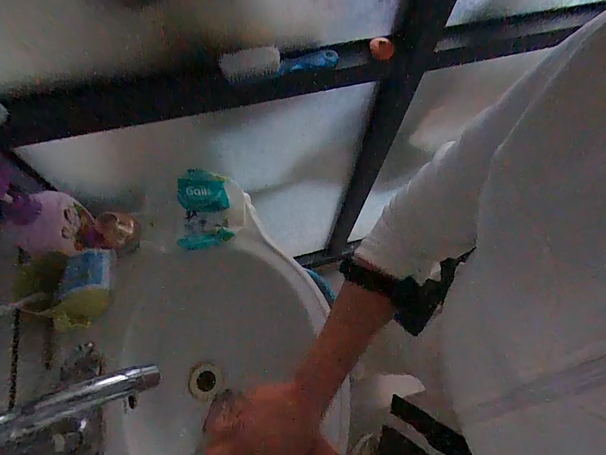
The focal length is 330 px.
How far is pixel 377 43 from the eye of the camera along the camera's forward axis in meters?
0.48

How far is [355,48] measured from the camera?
47.7cm

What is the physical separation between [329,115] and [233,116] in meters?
0.18

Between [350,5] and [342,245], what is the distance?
0.90m

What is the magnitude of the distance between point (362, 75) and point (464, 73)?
0.20m

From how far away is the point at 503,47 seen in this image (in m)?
0.55

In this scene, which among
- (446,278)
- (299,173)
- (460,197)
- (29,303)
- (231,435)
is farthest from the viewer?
(299,173)

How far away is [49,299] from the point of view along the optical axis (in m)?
0.44

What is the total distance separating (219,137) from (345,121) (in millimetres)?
245

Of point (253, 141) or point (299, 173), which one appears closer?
point (253, 141)

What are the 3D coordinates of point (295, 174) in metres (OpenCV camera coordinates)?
(-0.017, -0.123, 0.775)

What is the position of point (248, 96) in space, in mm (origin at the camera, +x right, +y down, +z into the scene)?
(-78, -187, 475)

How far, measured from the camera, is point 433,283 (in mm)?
388

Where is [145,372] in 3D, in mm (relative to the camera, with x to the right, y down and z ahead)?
(-146, 134, 308)

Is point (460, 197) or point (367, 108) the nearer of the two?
point (460, 197)

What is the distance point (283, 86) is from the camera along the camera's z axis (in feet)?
1.55

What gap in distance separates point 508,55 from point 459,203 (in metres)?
0.39

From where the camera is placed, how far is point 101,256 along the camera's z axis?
46.1 cm

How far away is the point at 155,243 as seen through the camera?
55.4 cm

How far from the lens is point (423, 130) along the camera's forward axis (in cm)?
70.4

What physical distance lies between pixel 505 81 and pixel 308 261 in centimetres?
81.9

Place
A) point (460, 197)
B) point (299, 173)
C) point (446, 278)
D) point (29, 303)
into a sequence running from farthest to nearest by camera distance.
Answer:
1. point (299, 173)
2. point (29, 303)
3. point (446, 278)
4. point (460, 197)

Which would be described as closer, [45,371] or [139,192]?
[45,371]
